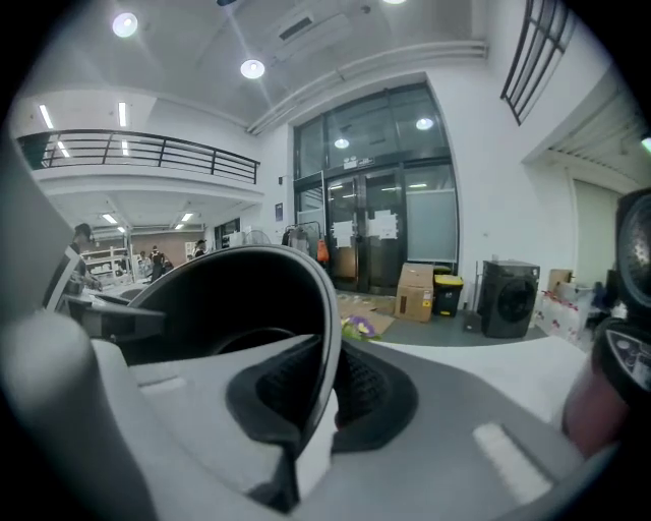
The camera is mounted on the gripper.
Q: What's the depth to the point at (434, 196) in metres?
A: 2.22 metres.
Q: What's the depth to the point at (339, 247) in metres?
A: 3.31 metres.
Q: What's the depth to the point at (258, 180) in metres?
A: 3.98 metres.
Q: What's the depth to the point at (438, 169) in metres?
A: 2.09 metres.
